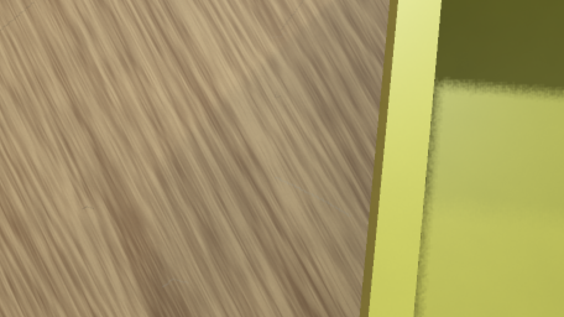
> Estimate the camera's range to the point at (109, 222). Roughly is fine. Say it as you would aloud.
Four hundred forty-nine millimetres.
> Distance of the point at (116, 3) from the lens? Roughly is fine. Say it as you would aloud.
Four hundred sixty-seven millimetres.
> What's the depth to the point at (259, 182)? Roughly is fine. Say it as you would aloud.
Four hundred fifty millimetres.
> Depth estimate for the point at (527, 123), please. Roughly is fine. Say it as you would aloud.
Four hundred forty-seven millimetres.
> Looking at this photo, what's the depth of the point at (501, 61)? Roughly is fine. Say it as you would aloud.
Four hundred fifty-two millimetres.
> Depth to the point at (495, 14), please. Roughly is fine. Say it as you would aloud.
Four hundred fifty-six millimetres.
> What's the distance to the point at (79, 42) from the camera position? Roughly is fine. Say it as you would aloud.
Four hundred sixty-five millimetres.
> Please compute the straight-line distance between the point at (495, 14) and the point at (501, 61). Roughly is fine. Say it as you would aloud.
Twenty millimetres.
